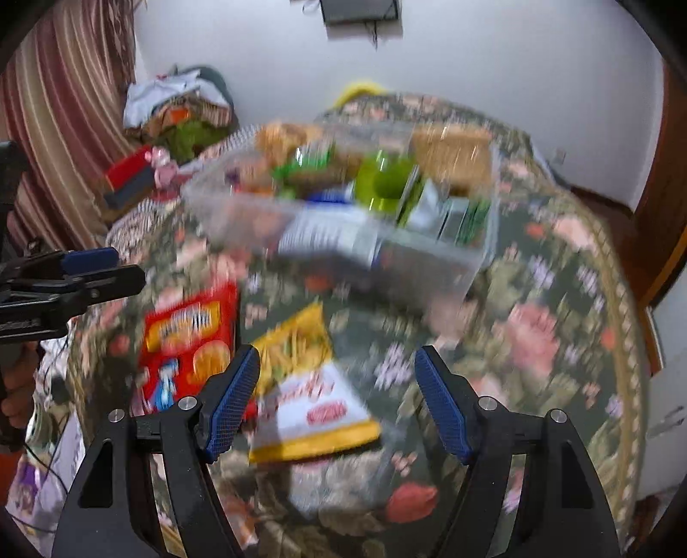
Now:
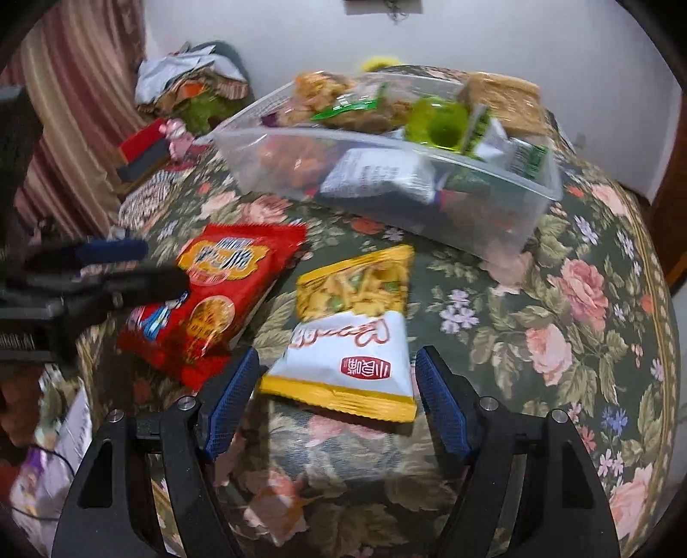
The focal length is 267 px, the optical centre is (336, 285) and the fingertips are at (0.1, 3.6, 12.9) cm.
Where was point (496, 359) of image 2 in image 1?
[423, 412]
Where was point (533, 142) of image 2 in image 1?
[478, 195]
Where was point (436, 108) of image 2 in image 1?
[382, 165]
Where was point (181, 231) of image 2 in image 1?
[159, 280]
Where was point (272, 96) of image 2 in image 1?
[237, 149]
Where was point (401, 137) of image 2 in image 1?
[350, 195]
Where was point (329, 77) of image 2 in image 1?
[288, 130]
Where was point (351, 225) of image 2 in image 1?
[305, 283]
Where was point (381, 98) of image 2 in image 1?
[332, 157]
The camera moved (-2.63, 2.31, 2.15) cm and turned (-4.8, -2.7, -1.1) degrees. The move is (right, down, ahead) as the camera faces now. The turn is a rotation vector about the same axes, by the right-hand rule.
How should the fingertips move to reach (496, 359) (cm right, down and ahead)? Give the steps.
In image 1: (423, 412)
Lens distortion: too large to triangulate
Depth by eye ≈ 11.5 cm
Right of the camera ≈ 8.2 cm
Down from the camera ≈ 3.8 cm
From the fingertips = (right, down, depth) - fingertips = (8.2, 3.8, 11.5) - (0.1, 3.6, 12.9) = (8.1, 0.2, -1.4) cm
Between the fingers? no
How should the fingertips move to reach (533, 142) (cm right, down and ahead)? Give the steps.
In image 1: (478, 195)
Lens distortion: too large to triangulate
Depth by eye ≈ 11.9 cm
Right of the camera ≈ 13.0 cm
Down from the camera ≈ -9.4 cm
From the fingertips = (right, down, depth) - fingertips = (13.0, -9.4, 11.9) - (0.1, 3.6, 12.9) = (12.9, -13.0, -1.0) cm
Between the fingers? no
